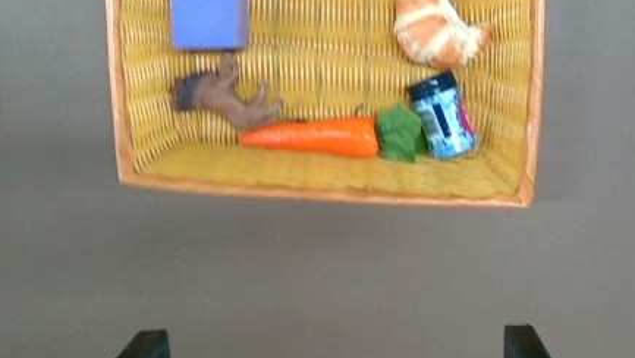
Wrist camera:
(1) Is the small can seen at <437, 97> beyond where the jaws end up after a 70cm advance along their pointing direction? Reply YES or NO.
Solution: NO
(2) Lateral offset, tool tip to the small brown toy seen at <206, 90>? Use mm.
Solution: 154mm left to line up with the small brown toy seen at <206, 90>.
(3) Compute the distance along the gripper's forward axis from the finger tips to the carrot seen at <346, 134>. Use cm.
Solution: Roughly 39.4cm ahead of the tips.
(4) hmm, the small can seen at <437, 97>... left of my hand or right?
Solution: Right!
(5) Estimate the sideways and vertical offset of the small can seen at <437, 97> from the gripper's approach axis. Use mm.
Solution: The in-plane displacement from the gripper axis to the small can seen at <437, 97> amounts to 71mm right and 45mm up.
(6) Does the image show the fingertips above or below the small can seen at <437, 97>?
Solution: The fingertips appear below the small can seen at <437, 97> in the image.
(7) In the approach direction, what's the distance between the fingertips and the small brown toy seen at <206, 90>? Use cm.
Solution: Looks like 40.4cm.
